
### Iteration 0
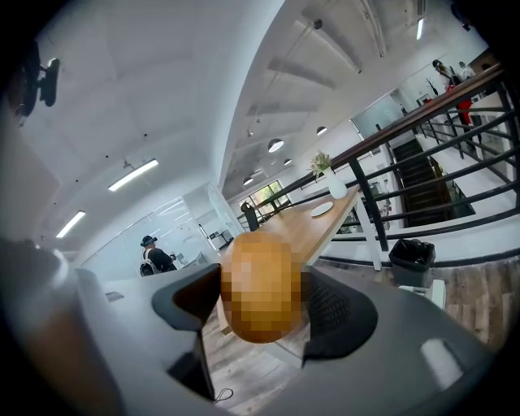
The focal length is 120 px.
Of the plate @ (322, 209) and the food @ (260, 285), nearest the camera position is the food.
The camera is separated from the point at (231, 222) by 3.85 m.
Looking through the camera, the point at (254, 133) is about 4.33 m away.

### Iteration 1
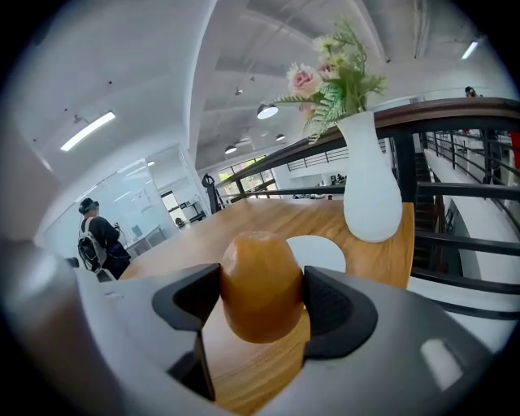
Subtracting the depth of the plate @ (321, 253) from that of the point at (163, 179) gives 3.93 m.
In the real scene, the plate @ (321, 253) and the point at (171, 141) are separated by 3.73 m, point to point.
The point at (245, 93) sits 2.88 m from the camera.
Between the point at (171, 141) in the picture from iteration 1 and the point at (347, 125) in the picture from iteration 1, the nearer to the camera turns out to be the point at (347, 125) in the picture from iteration 1.
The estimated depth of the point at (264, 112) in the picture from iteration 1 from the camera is 2.42 m.
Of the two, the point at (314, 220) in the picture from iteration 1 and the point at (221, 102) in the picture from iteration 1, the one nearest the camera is the point at (314, 220) in the picture from iteration 1.
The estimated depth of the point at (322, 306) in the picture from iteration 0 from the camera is 0.06 m.
